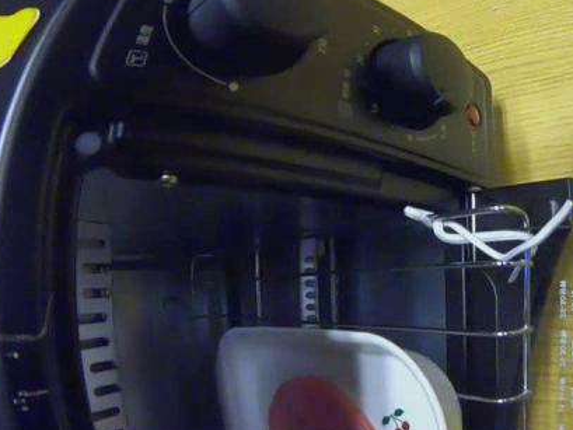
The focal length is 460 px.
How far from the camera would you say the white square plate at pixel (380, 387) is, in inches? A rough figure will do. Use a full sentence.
Looking through the camera, the white square plate at pixel (380, 387) is about 6 in away.

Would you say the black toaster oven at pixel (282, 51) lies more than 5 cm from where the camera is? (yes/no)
yes

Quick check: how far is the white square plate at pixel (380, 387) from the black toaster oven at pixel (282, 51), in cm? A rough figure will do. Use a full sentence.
As the crow flies, the white square plate at pixel (380, 387) to the black toaster oven at pixel (282, 51) is 13 cm.

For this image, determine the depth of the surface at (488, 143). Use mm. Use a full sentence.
The camera sees the surface at (488, 143) at a depth of 181 mm.

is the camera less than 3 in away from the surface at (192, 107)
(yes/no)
no

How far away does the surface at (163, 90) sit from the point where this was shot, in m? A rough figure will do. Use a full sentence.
Measured from the camera, the surface at (163, 90) is 0.10 m away.

